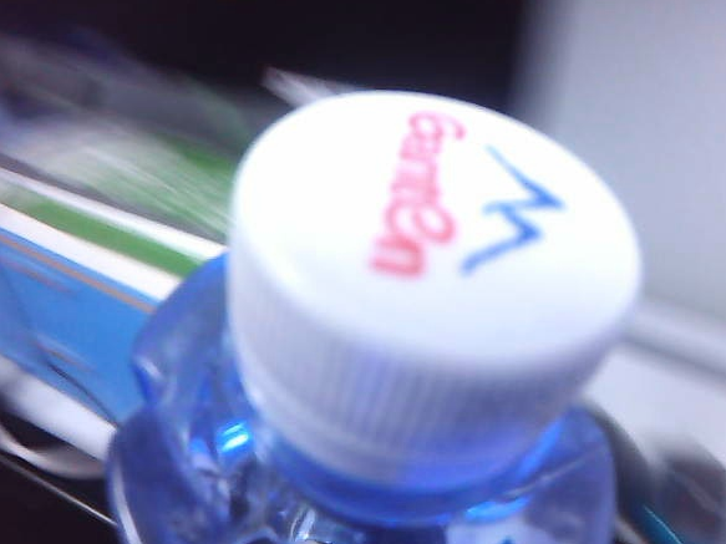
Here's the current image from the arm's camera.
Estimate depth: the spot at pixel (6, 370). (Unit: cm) 41.5 centimeters from the camera.
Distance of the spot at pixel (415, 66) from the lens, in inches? The spot at pixel (415, 66) sits about 12.4 inches away.
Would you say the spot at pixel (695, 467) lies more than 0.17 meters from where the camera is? Yep
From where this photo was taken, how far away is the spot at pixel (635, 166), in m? 0.375 meters from the camera.
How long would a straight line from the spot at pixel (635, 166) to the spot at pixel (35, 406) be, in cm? Looks like 43.6 centimeters.
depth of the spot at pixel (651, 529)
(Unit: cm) The camera is 33.3 centimeters from the spot at pixel (651, 529).
